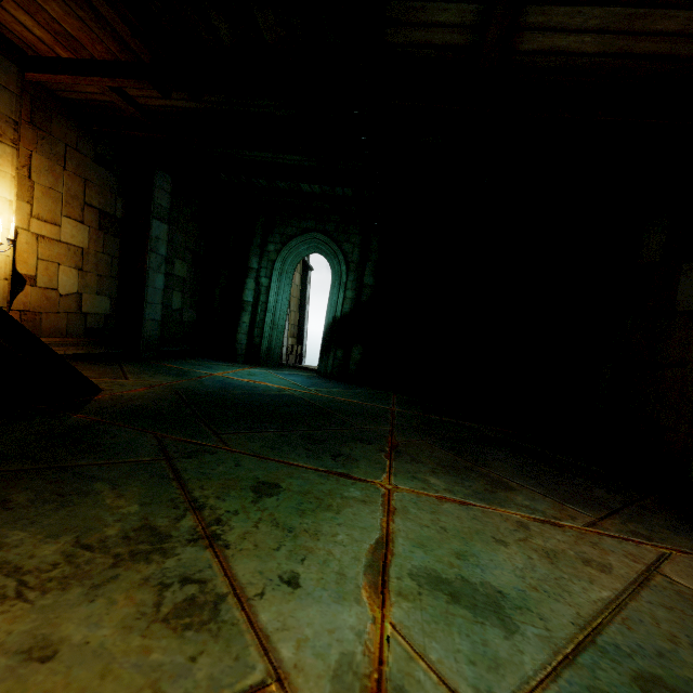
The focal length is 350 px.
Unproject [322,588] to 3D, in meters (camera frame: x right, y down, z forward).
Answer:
(-0.14, 1.42, 2.03)

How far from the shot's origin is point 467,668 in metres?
1.67

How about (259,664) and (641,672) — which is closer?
(259,664)

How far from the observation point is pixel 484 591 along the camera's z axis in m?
2.23

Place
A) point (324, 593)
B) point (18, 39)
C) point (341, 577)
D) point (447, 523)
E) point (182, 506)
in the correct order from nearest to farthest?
1. point (324, 593)
2. point (341, 577)
3. point (182, 506)
4. point (447, 523)
5. point (18, 39)

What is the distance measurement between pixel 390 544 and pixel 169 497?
68.6 inches

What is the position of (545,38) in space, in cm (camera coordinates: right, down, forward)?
(219, -339, 381)

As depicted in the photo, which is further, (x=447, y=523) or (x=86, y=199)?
(x=86, y=199)

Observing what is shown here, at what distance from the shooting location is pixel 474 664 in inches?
66.9

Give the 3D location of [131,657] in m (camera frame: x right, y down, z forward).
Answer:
(-0.91, 1.31, 1.46)

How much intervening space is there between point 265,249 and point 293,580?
10.1 meters

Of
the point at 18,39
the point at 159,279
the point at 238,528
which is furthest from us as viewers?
the point at 159,279

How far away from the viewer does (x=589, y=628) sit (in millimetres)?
2062

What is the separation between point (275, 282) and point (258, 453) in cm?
779

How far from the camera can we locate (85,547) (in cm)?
204

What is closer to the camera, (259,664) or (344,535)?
(259,664)

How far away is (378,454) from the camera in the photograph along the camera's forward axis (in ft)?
14.8

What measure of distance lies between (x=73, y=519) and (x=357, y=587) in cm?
190

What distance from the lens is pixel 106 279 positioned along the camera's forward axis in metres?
8.01

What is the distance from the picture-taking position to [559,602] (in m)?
2.25

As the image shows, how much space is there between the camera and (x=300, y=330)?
2020cm

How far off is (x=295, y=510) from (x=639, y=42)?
19.2ft

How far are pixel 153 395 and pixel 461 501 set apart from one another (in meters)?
4.76
